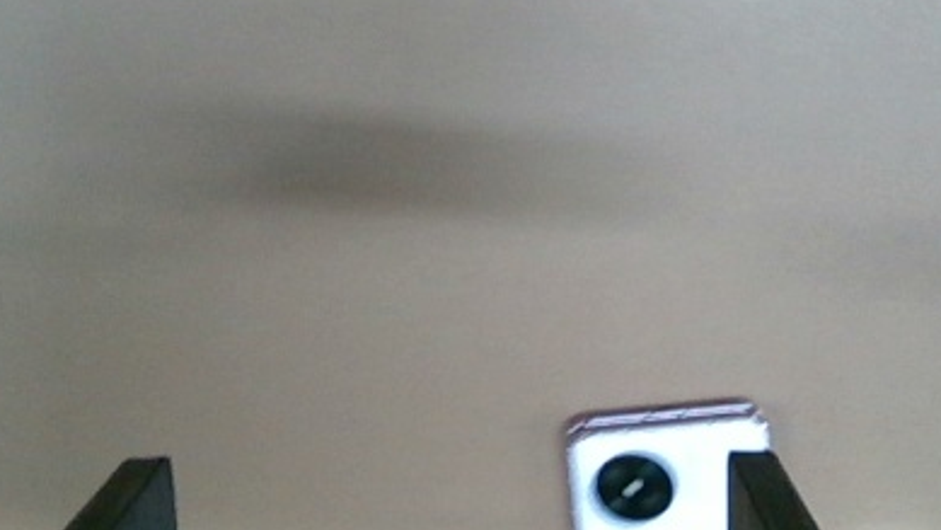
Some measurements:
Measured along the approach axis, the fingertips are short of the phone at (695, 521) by 18 centimeters.
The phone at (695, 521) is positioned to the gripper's right.
